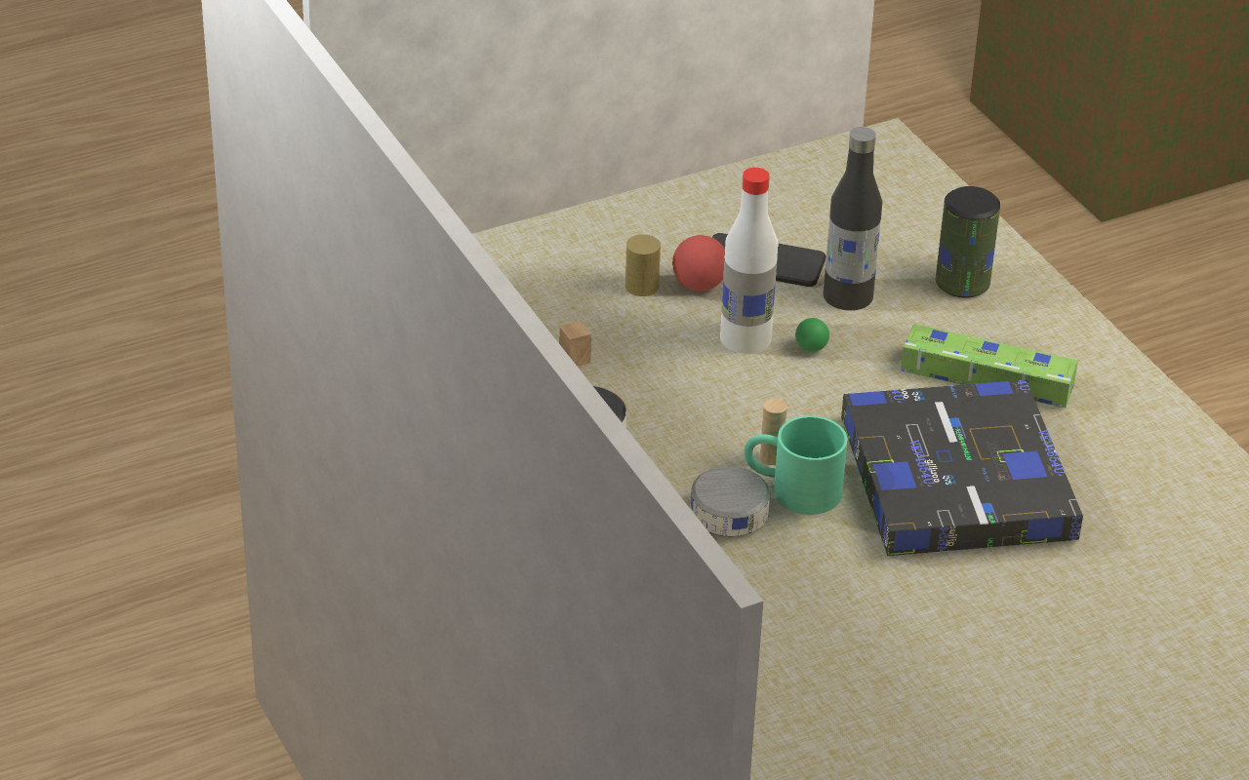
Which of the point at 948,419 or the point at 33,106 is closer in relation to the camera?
the point at 948,419

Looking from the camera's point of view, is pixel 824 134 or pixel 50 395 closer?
pixel 824 134

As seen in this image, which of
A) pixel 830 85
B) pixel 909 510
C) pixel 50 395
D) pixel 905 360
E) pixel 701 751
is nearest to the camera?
pixel 701 751

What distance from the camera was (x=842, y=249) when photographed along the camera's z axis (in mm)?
3361

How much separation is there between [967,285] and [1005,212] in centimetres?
135.5

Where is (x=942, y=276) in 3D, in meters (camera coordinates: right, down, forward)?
(0.379, -0.136, 3.433)

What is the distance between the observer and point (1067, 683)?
2928mm

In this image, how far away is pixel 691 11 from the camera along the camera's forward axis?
11.822 feet

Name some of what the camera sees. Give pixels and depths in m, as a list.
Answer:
- box [959,468]: 3.134 m
- bottle [749,270]: 3.268 m

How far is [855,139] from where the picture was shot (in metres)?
3.283

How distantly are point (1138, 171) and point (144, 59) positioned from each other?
173.1 centimetres

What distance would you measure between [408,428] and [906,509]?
556 mm

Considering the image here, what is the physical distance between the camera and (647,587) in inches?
95.31

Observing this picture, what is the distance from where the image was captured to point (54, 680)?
3.841m

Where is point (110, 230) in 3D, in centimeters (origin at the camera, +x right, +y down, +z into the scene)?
(-83.0, -25.8, 464.5)

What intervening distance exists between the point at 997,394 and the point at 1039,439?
8.7cm

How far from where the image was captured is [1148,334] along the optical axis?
4495 mm

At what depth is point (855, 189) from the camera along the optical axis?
130.59 inches
